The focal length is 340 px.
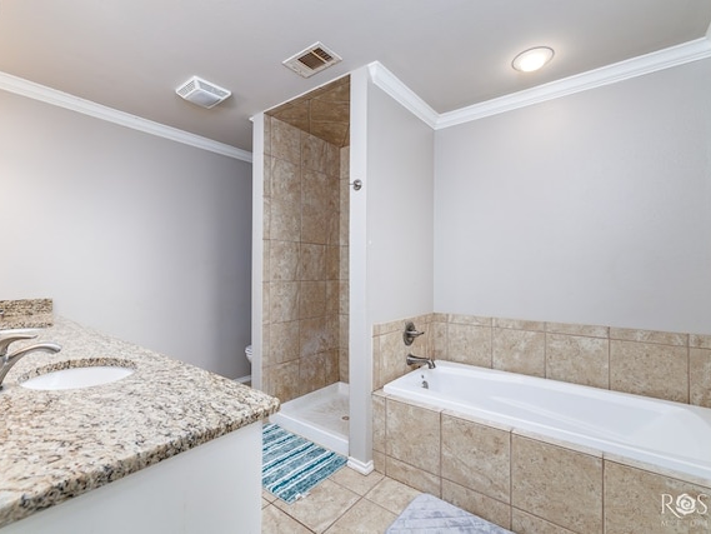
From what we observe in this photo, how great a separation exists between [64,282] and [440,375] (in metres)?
2.68

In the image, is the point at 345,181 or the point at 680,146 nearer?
the point at 680,146

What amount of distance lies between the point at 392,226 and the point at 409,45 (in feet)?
3.34

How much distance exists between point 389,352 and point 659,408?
1.43 meters

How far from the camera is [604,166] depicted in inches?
83.1

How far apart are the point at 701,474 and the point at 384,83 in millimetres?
2333

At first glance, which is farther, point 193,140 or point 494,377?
point 193,140

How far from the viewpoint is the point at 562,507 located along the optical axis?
1.49 m

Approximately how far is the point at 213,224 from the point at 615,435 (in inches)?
130

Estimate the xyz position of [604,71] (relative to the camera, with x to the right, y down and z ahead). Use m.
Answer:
(1.47, -1.16, 2.08)

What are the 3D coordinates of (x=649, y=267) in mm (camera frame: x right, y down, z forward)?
(1652, 0, 1983)

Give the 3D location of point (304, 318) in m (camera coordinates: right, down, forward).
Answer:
(-0.45, 0.45, 2.95)

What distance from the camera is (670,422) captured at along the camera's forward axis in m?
1.78

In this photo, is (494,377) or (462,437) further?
(494,377)

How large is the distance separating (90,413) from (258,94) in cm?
218

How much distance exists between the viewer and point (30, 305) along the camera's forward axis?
6.90ft

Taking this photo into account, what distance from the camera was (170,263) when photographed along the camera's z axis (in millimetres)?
2834

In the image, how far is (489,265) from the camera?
99.0 inches

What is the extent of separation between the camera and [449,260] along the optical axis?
268 cm

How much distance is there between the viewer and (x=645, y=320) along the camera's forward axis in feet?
6.54

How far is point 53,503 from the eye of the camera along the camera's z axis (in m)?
0.50

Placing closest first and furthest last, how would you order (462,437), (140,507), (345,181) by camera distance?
(140,507), (462,437), (345,181)

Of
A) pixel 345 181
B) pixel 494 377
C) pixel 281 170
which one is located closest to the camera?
pixel 494 377
